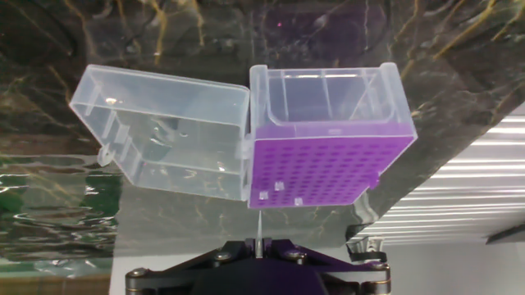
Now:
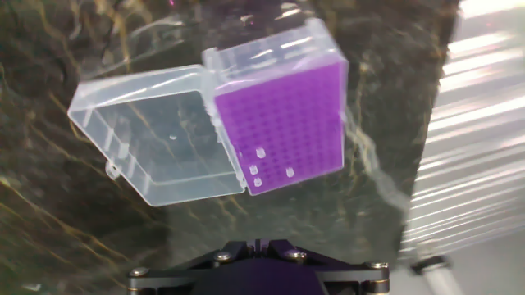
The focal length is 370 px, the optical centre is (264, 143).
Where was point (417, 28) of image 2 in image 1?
[487, 92]
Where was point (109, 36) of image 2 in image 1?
[145, 27]
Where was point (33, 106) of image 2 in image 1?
[23, 73]
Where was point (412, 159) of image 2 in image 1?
[408, 186]
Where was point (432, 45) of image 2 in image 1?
[491, 109]
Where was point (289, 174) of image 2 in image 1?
[296, 203]
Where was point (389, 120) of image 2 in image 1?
[407, 156]
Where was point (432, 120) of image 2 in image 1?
[446, 164]
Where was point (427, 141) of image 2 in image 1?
[431, 177]
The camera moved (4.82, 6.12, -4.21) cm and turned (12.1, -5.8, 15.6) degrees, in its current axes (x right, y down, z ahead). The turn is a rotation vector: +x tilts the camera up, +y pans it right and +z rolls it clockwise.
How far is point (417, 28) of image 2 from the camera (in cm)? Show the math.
In image 1: (487, 92)
Lens distortion: small
Corrected for the turn = (487, 92) rotated by (-12.1, 5.8, -15.6) degrees = (522, 103)
Shift in x = 522 - 417 = 105 px
Pixels from centre = 522 - 264 = 258 px
Depth = (focal length * move right - pixels from centre * move ahead) / shift = (370 * 4.82 - 258 * (-4.21)) / 105 = (1783.4 - (-1086.18)) / 105 = 2869.58 / 105 = 27.3 cm
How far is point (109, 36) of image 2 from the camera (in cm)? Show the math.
In image 1: (145, 27)
Lens distortion: small
Corrected for the turn = (145, 27) rotated by (-12.1, 5.8, -15.6) degrees = (173, 138)
Shift in y = 138 - 36 = 102 px
Pixels from centre = 138 - 143 = -5 px
Depth = (focal length * move down - pixels from centre * move ahead) / shift = (370 * 6.12 - (-5) * (-4.21)) / 102 = (2264.4 - 21.05) / 102 = 2243.35 / 102 = 22.0 cm
